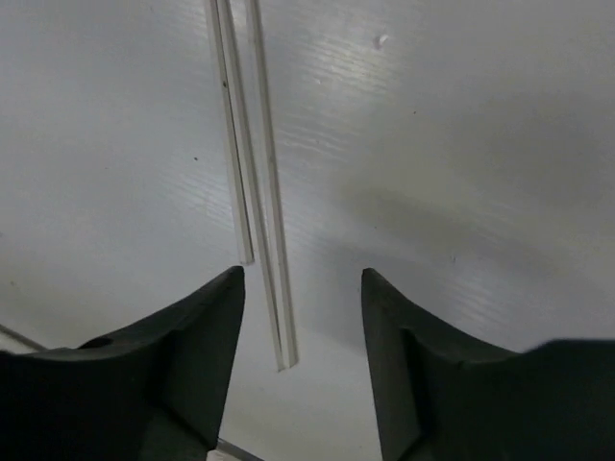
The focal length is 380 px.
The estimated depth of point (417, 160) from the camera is 17.9 centimetres.
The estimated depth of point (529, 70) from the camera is 15.6 centimetres.
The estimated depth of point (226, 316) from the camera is 11.6 centimetres.
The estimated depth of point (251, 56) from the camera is 18.3 centimetres.
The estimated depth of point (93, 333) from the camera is 27.3 centimetres.
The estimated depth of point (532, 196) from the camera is 17.0 centimetres.
